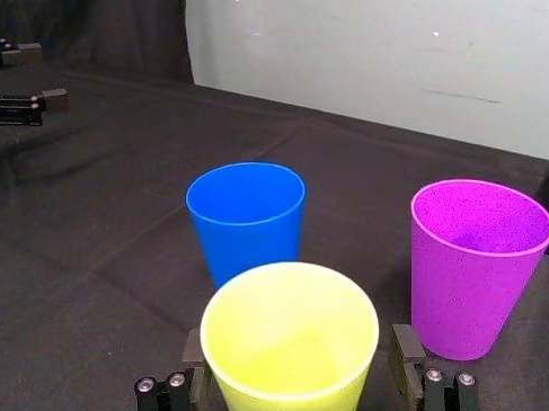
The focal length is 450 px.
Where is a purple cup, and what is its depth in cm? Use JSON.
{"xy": [483, 237], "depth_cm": 24.6}
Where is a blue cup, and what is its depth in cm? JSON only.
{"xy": [244, 204], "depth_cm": 27.6}
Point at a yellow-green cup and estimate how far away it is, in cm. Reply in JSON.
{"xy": [289, 330], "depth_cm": 19.5}
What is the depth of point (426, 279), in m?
0.216
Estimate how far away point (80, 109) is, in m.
0.589
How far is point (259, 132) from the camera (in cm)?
49.8
